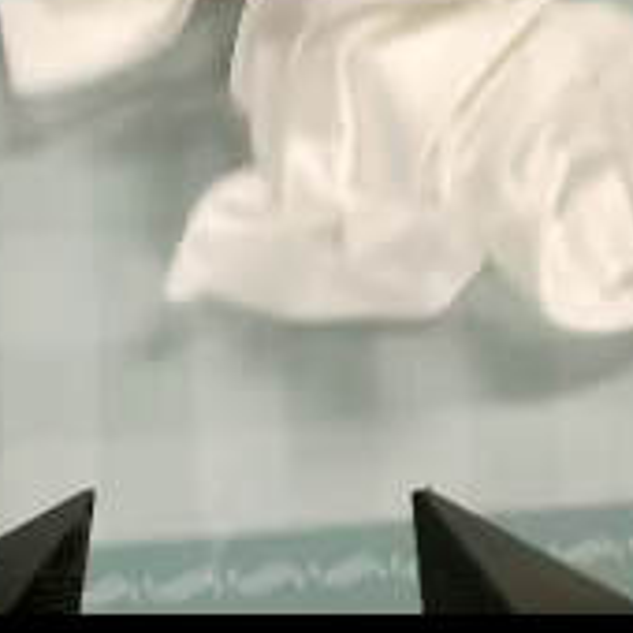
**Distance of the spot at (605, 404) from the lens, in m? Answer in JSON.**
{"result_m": 0.404}

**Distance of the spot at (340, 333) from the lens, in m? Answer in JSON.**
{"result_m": 0.386}

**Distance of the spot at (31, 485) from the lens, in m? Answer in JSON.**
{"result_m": 0.360}

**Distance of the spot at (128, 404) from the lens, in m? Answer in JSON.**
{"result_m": 0.369}

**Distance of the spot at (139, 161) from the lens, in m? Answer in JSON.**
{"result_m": 0.375}

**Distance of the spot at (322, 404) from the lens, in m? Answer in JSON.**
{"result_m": 0.383}

